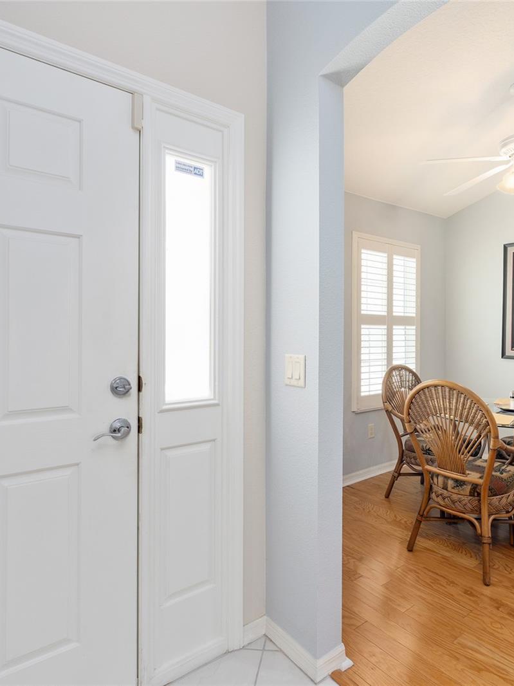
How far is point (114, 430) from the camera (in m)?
1.355
